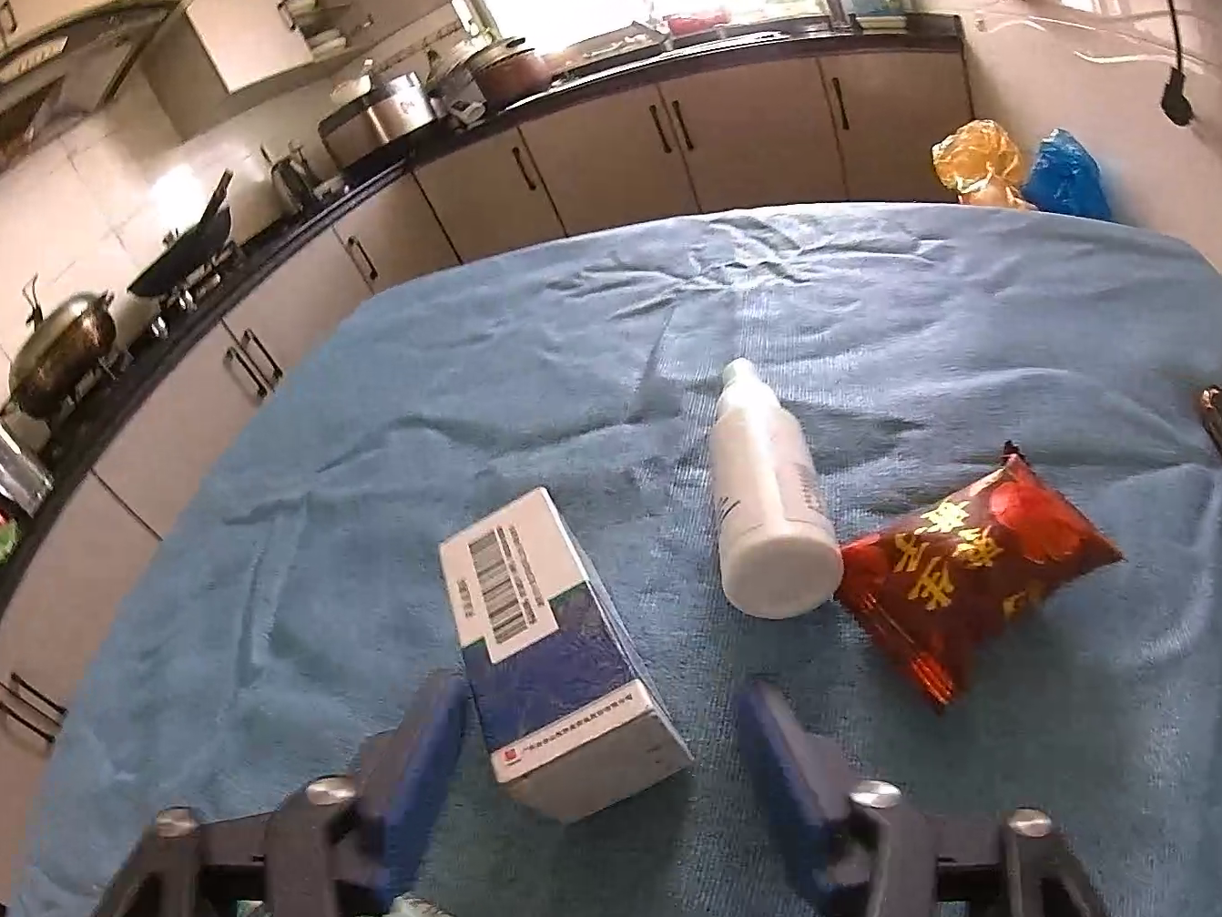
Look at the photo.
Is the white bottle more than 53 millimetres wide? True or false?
false
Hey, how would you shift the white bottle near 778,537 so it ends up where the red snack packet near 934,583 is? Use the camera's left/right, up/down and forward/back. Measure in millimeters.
34 millimetres right, 10 millimetres down and 17 millimetres back
